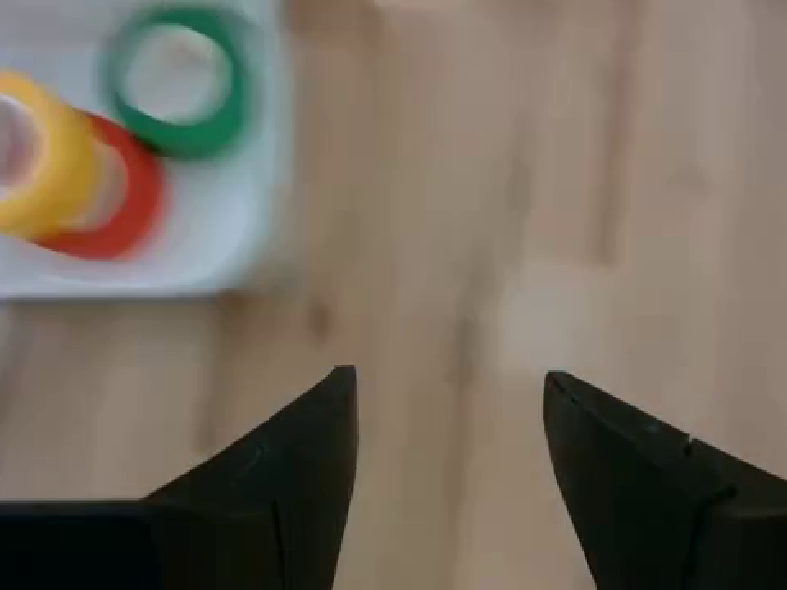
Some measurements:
<question>Would shoving the green tape roll at 191,130 leftward bring it closer to the middle of the picture?</question>
<answer>no</answer>
<question>In a per-half count of items, which half's total, left or right, does the red tape roll at 102,243 add to?</question>
<answer>left</answer>
<question>When handing tools across in bottom-to-top image order, which of the red tape roll at 102,243 or the green tape roll at 191,130 passes over last?</question>
<answer>the green tape roll</answer>
<question>If the robot turned its wrist camera as little as possible so that the green tape roll at 191,130 ended up dead centre, would it turn left or right?</question>
<answer>left</answer>
<question>After flipping this image so left swaps with right, is the red tape roll at 102,243 on the right or left?</question>
<answer>right</answer>
